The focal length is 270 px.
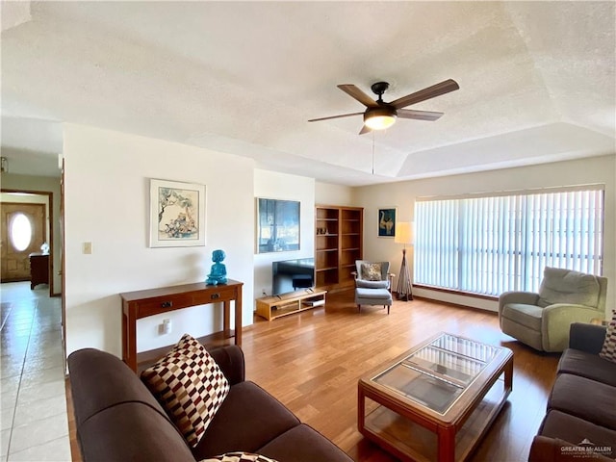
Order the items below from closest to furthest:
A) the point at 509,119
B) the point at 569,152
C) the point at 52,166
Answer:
the point at 509,119
the point at 569,152
the point at 52,166

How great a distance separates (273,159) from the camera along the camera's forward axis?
3814 mm

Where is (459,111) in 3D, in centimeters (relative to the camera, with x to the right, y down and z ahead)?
(150, -119, 269)

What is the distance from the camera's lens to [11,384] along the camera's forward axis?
241 cm

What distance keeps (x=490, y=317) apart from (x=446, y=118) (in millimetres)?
3273

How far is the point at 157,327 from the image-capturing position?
3.04 meters

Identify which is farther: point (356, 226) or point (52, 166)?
point (356, 226)

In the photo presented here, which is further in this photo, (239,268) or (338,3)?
(239,268)

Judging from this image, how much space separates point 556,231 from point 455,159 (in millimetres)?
1771

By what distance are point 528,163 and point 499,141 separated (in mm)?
822

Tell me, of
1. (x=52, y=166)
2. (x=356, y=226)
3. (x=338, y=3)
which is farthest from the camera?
(x=356, y=226)

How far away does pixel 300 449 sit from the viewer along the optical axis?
1202 mm

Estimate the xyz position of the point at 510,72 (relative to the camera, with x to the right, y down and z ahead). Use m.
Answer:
(1.50, -1.18, 2.02)

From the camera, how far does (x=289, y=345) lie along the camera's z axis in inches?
130

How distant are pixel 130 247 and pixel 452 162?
4593mm

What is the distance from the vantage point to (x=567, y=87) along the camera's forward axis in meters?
2.04

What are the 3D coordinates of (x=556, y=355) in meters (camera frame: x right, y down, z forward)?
(2.75, 1.38, 3.00)

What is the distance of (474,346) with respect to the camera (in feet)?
8.31

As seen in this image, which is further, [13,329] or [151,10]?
[13,329]

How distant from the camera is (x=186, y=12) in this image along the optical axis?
4.77ft

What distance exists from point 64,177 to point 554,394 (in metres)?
4.22

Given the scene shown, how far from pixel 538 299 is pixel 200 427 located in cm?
411

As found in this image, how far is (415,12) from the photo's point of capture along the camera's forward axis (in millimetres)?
1440
